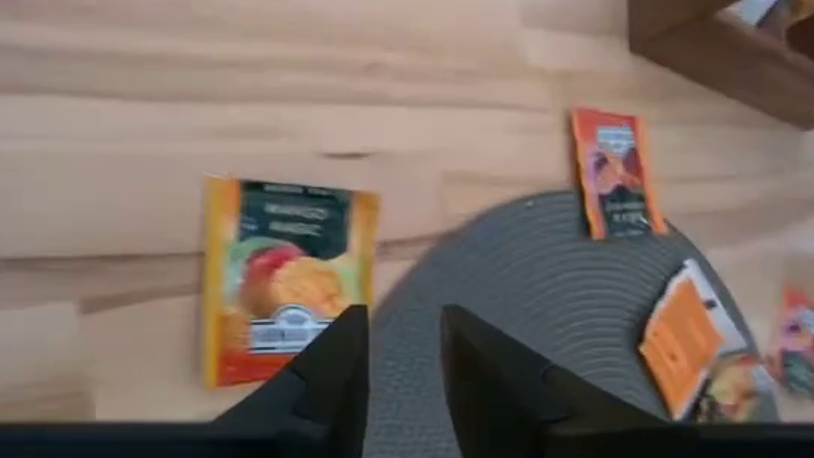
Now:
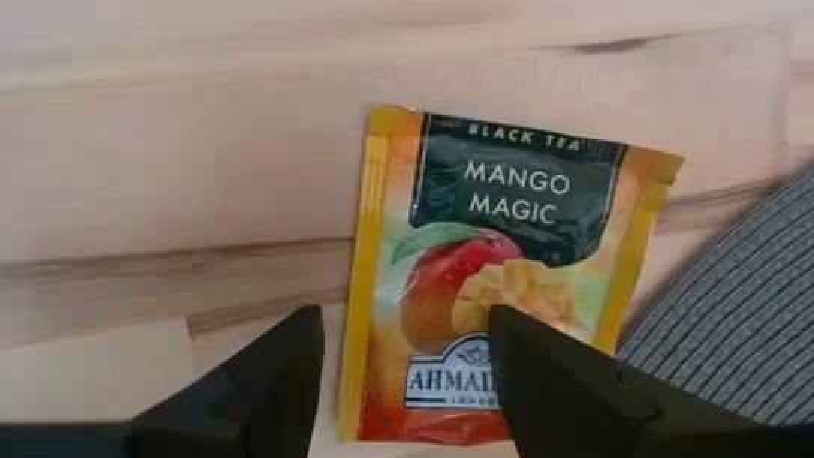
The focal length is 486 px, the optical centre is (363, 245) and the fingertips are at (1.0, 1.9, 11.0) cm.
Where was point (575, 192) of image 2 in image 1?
[329, 218]
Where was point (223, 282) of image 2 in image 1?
[104, 278]
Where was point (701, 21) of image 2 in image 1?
[392, 148]
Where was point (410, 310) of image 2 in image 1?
[245, 292]
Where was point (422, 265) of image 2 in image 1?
[248, 264]
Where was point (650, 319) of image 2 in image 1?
[391, 307]
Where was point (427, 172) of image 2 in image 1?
[242, 210]
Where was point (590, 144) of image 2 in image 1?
[334, 195]
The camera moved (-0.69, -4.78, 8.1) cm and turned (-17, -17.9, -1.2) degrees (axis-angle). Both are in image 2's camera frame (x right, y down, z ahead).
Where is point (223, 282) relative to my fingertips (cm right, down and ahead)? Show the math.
Match in image 1: (104, 278)
Lens distortion: small
Without the rotation = (104, 278) rotated by (17, 17.9, 1.2) degrees = (274, 131)
Shift in y = 131 − 282 = -151 px
Pixels from centre = 131 − 245 = -114 px
Depth = (focal length × move down − pixels from centre × move ahead) ÷ shift = (486 × (-4.78) − (-114) × 8.1) ÷ (-151) = (-2323.08 − (-923.4)) ÷ (-151) = -1399.68 ÷ (-151) = 9.3 cm
Right of the camera = (x − centre x) × depth ÷ focal length = (223 − 363) × 9.3 ÷ 486 = -2.7 cm
Down from the camera = (y − centre y) × depth ÷ focal length = (282 − 245) × 9.3 ÷ 486 = 0.7 cm
Offset = (right, down, depth) − fingertips = (-2.7, 0.7, 9.3) − (1.0, 1.9, 11.0) = (-3.7, -1.2, -1.7) cm
Between the fingers? maybe
